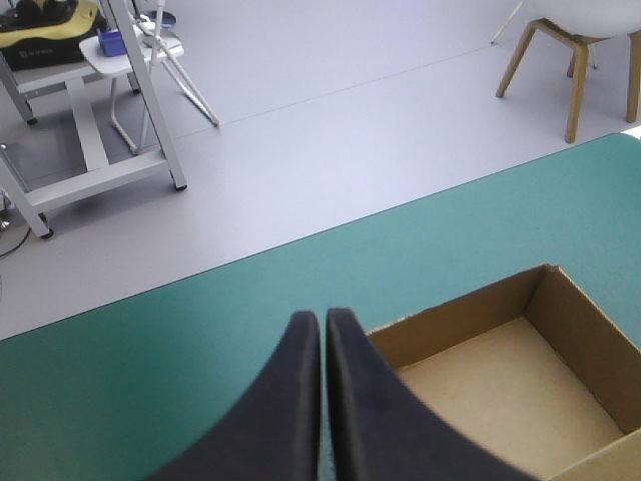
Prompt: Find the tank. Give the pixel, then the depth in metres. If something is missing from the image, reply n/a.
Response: n/a

Prompt: Give a pixel on the tray, and its distance along the optical axis in metres. If something is missing from the image, reply n/a.
Response: (501,385), 0.60 m

